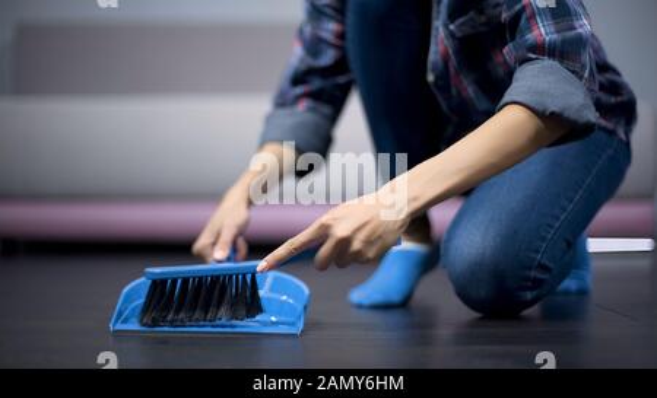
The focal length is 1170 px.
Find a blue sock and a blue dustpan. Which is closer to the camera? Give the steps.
Blue sock: pixel (394, 277), depth ≈ 154.8 cm
Blue dustpan: pixel (270, 321), depth ≈ 131.8 cm
Comparison: 131.8 < 154.8
Closer: blue dustpan
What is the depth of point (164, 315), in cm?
129.5
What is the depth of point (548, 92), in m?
1.174
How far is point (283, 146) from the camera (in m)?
1.490
